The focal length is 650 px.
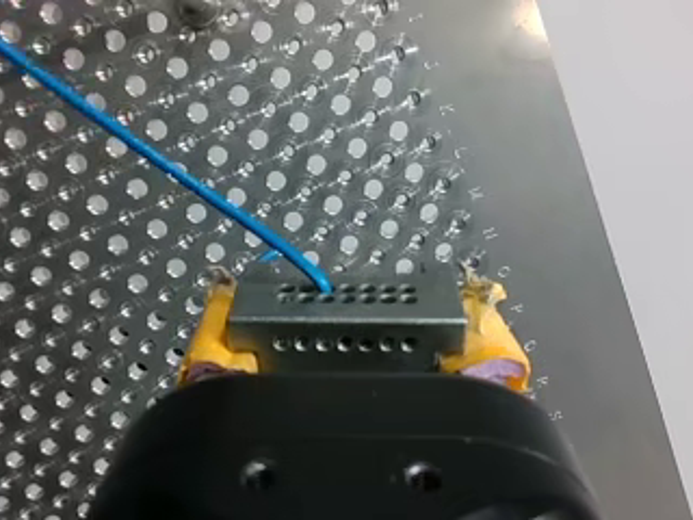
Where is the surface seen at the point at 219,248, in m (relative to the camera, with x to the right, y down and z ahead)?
(-0.065, -0.006, 0.335)

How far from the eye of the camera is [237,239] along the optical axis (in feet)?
1.096

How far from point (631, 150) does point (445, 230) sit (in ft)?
0.361

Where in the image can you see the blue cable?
(126, 137)

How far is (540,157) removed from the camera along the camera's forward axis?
1.073 feet

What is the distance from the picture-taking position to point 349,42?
1.029 ft

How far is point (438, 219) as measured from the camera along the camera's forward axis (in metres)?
0.333

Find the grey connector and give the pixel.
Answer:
(347, 323)

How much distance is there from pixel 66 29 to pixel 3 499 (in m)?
0.258

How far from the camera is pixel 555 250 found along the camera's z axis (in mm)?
338

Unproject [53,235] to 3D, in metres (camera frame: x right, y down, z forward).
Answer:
(-0.149, -0.013, 0.334)

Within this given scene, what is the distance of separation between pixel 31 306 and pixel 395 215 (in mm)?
196

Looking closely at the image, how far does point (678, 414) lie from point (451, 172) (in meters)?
0.203

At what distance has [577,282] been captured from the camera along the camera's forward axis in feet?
1.124

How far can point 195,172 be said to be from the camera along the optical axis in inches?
12.88

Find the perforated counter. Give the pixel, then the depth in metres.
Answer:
(50, 326), 0.344 metres

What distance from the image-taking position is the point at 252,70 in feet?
1.041
